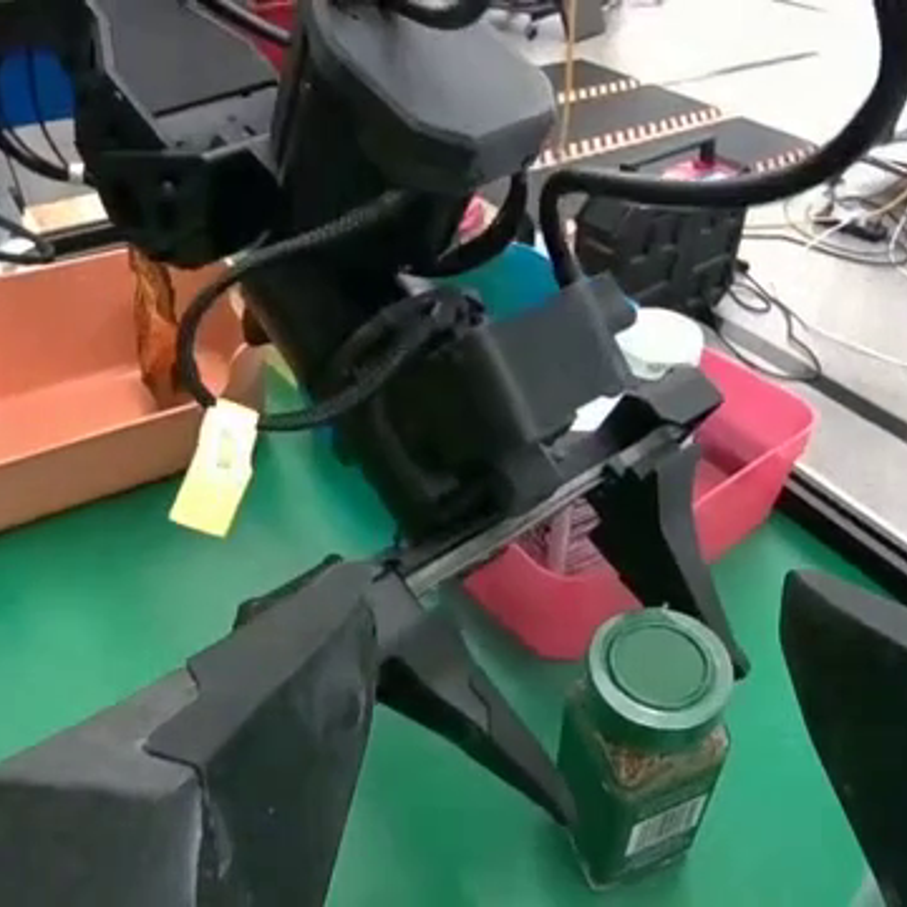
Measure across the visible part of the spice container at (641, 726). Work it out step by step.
Real size ≈ 5.4 cm
Edges: (561, 742), (724, 755)
Apparent size = √((724 - 561)² + (755 - 742)²) = 164 px
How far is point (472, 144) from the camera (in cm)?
19.8
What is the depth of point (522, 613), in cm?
37.1
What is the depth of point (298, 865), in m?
0.076
